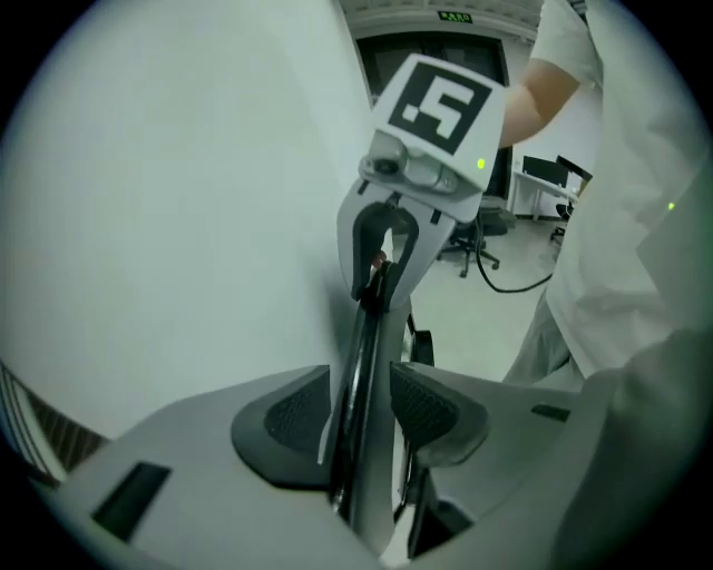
Q1. Report the depth value at the surface at <360, 248>.
A1. 0.149 meters

Q2. How far does the camera sit from the surface at <361, 184>?
A2. 0.135 meters

Q3. What's the camera's distance to the surface at <443, 156>?
A3. 0.088 meters

Q4. Which one is more distant from the lens: the surface at <364, 266> or the surface at <487, 363>?
A4. The surface at <487, 363>

Q5. If you measured from the camera, would the surface at <494, 175> or the surface at <465, 285> be closer?
A5. The surface at <465, 285>

Q6. Tell me how far it is between the surface at <361, 184> and the surface at <360, 248>.
A6. 0.058 meters

Q7. Please determine how far apart the surface at <465, 285> and the surface at <494, 175> are.
A7. 1.899 meters

Q8. How far do you reckon the surface at <487, 363> is from the surface at <364, 266>?
A8. 1.192 meters

